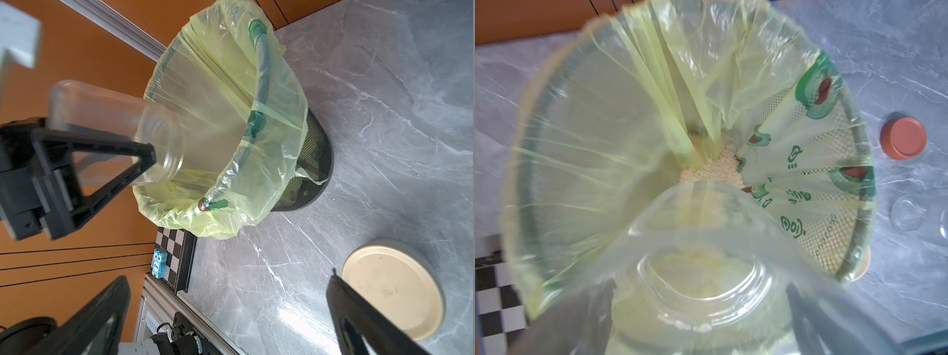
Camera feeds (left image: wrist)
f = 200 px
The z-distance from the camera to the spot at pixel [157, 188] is 27 centimeters.
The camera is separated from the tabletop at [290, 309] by 38 centimeters.
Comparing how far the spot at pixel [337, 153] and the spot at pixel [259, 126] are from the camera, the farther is the spot at pixel [337, 153].
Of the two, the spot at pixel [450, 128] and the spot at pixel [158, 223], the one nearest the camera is the spot at pixel [158, 223].
